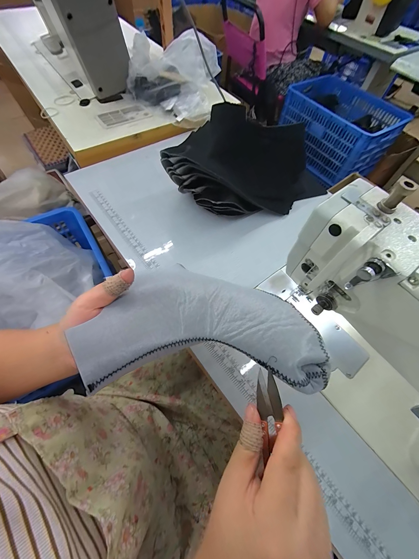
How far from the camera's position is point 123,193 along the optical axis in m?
0.561

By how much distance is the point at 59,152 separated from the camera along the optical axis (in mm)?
989

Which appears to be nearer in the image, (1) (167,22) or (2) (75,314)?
(2) (75,314)

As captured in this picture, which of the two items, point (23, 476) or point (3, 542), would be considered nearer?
point (3, 542)

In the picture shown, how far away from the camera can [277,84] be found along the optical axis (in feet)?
4.747

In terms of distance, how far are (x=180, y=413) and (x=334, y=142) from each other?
4.889ft

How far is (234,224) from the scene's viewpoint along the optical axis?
0.522 m

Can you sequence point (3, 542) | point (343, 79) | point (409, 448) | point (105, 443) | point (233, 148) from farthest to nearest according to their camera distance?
point (343, 79)
point (233, 148)
point (409, 448)
point (105, 443)
point (3, 542)

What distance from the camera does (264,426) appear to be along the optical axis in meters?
0.186

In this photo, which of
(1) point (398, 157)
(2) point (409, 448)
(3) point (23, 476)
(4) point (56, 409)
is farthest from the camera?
(1) point (398, 157)

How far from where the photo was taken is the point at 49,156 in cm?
99.1

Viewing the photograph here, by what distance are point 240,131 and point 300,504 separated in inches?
21.75

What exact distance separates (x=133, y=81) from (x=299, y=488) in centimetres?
94.5

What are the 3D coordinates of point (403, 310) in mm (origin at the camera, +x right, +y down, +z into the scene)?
(192, 31, 221)

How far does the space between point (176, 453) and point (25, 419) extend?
11.60 inches

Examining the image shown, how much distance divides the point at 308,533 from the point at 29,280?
0.478 metres

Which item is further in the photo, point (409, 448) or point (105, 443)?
point (409, 448)

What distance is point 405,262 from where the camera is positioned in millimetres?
208

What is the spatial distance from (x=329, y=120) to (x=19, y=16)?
1.580m

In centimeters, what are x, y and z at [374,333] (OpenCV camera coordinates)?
(19.6, 6.4, 26.7)

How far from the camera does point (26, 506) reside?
0.580 ft

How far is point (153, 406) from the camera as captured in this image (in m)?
0.458

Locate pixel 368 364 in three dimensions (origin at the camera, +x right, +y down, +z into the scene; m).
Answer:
(0.273, 0.146, 0.386)
